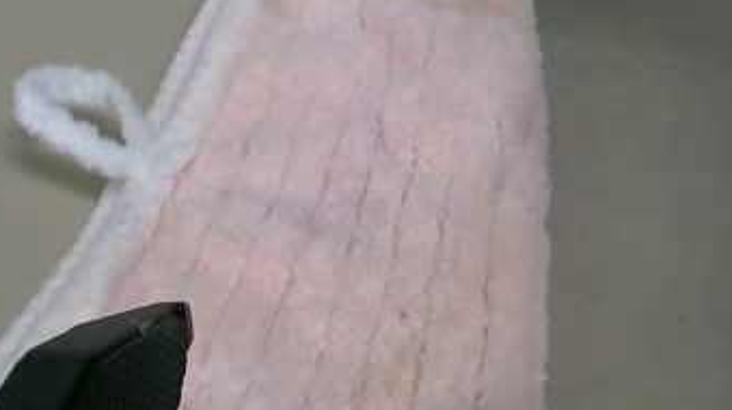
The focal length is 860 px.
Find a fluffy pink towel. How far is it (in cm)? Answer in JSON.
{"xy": [329, 184], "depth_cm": 22.0}
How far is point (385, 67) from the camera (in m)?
0.258
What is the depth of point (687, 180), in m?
0.255
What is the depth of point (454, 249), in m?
0.209
